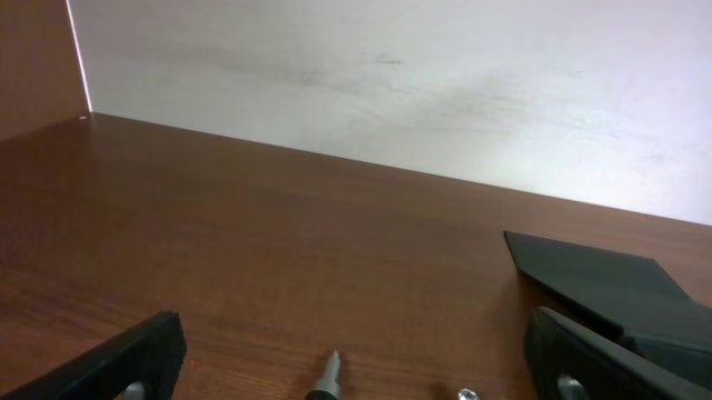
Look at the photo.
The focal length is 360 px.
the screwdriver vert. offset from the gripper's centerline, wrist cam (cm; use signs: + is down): 14.6
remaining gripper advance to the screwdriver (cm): 9.3
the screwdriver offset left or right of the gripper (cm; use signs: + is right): -1.9
